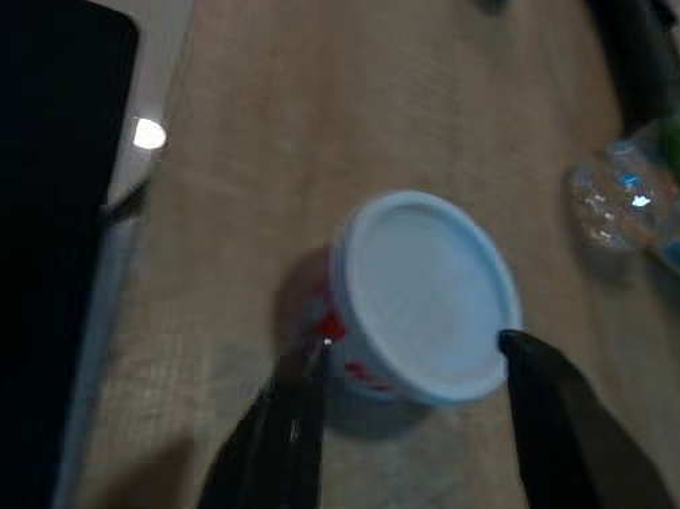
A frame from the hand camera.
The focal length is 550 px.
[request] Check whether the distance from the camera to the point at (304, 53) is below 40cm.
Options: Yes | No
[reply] Yes
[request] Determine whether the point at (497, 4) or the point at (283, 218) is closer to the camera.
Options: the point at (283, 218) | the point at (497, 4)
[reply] the point at (283, 218)
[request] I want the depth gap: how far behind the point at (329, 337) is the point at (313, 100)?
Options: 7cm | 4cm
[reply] 7cm
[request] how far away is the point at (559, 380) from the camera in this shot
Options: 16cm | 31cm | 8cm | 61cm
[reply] 8cm
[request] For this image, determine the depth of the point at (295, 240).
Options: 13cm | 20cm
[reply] 20cm
